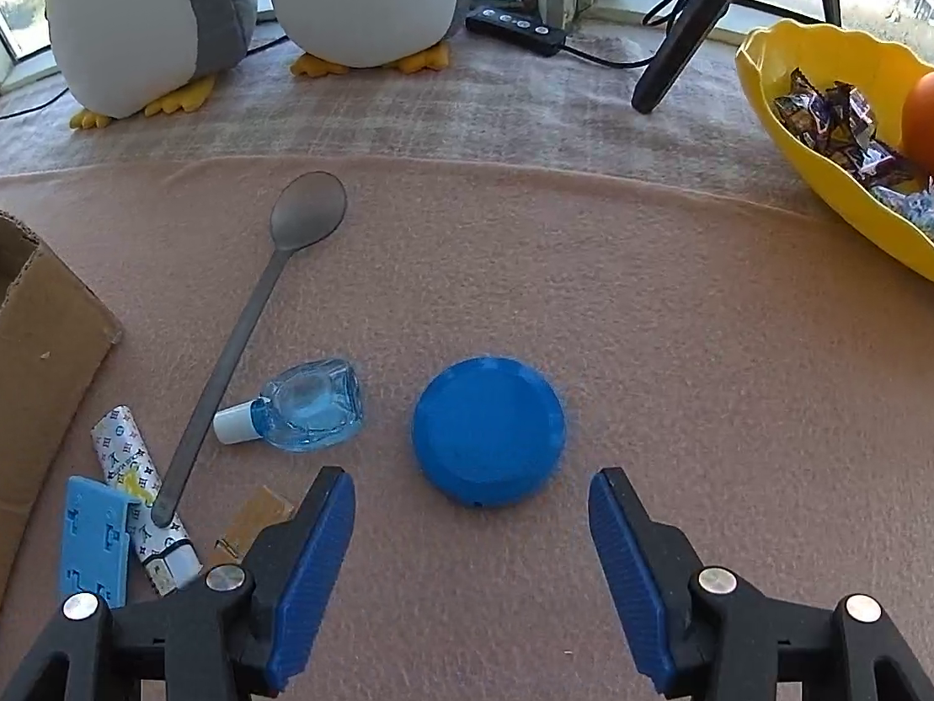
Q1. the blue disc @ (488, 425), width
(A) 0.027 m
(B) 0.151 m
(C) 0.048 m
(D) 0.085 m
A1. (C)

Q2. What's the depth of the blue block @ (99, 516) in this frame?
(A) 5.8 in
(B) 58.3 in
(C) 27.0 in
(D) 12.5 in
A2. (A)

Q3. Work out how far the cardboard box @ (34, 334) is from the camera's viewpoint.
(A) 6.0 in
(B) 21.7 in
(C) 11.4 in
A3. (A)

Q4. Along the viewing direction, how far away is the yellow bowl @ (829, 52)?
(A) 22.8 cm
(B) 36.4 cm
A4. (A)

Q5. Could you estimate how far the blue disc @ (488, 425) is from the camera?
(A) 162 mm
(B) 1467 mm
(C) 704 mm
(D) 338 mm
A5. (A)

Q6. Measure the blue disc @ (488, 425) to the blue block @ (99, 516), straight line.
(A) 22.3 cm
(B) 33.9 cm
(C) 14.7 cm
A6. (C)

